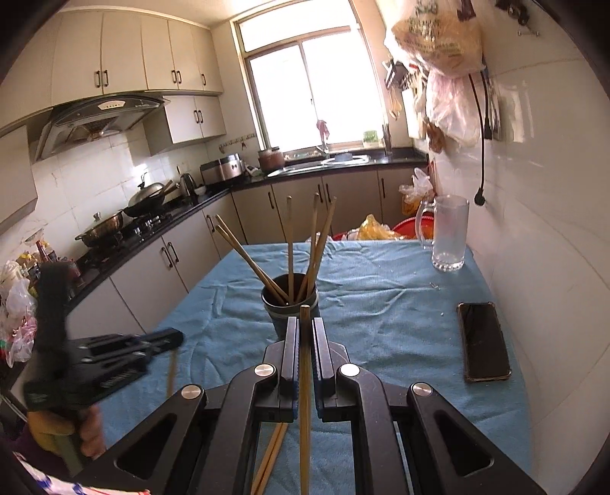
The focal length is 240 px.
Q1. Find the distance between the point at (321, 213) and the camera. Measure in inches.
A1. around 63.6 inches

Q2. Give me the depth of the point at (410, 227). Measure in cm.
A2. around 93.8 centimeters

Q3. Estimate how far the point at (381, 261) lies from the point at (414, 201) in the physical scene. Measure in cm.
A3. around 82.3 centimeters

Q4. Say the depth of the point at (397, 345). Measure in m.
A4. around 0.325 meters

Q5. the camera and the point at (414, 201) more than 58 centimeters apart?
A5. yes

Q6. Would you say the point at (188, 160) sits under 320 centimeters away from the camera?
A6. yes

